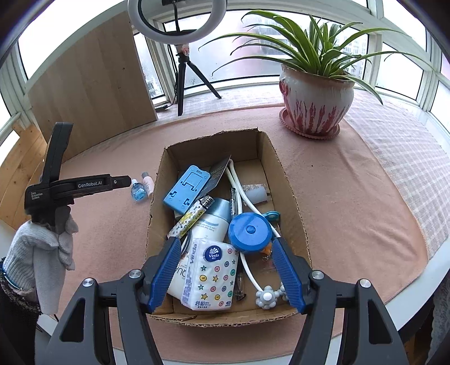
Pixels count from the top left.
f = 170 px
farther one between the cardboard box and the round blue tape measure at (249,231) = The cardboard box
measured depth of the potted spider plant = 22 centimeters
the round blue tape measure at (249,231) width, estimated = 5 centimeters
